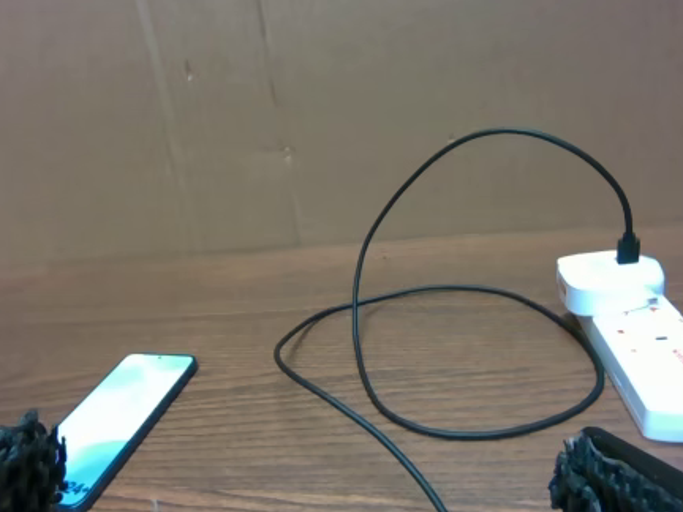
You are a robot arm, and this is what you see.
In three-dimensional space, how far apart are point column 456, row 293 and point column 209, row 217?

13.3 in.

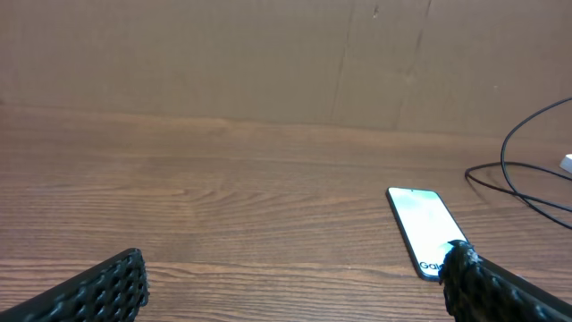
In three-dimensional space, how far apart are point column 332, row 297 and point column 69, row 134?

19.8 in.

